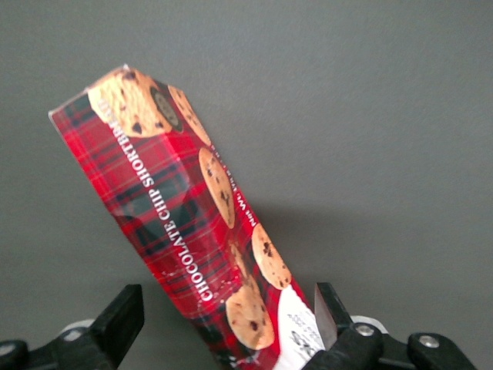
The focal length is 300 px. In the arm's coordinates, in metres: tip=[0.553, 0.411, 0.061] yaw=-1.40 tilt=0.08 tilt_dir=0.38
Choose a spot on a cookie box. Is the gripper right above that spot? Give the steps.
Cookie box: pixel (178, 209)
Where the gripper would land: (226, 284)
Error right in the picture ≈ -0.015 m
Error up in the picture ≈ 0.048 m
Picture right, in the arm's axes = (cos(yaw), sin(yaw)) = (cos(-1.40), sin(-1.40)) = (0.170, -0.985)
Picture up, in the arm's axes = (-sin(yaw), cos(yaw)) = (0.985, 0.170)
Move = error right × picture right + error up × picture up = -0.015 × (0.170, -0.985) + 0.048 × (0.985, 0.170) = (0.045, 0.023) m
Target = tip + move = (0.553, 0.411) + (0.045, 0.023) = (0.598, 0.434) m
Length of the move = √(0.045² + 0.023²) = 0.051 m
Lined up (within 0.02 m)? 0.051 ≥ 0.02, so no
